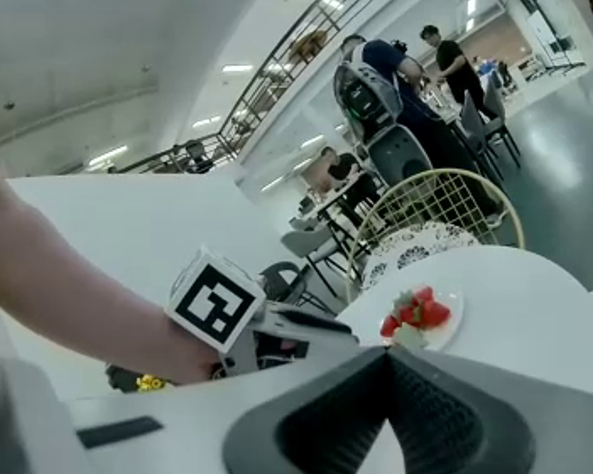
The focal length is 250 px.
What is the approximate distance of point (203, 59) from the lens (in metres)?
4.60

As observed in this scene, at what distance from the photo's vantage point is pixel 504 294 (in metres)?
0.22

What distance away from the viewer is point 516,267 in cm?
22.9

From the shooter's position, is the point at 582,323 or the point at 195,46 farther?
the point at 195,46

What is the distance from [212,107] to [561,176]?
644.0 centimetres

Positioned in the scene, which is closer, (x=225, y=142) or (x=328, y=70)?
(x=328, y=70)

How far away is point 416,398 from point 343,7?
522.0 centimetres

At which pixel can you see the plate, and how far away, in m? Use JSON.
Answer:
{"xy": [440, 334], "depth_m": 0.252}

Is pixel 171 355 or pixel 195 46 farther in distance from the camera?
pixel 195 46

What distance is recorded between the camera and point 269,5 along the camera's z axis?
3.83 m

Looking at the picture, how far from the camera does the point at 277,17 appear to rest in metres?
4.02

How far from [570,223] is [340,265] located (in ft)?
7.77

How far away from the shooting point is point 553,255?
31.82 inches

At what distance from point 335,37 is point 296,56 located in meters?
1.08

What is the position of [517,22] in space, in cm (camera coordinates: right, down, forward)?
(372.6, -420.8, 265.0)

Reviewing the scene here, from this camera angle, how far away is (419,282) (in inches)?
15.12

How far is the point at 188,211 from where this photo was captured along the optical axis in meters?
3.66

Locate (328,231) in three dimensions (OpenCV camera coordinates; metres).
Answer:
(0.268, -0.043, 2.201)
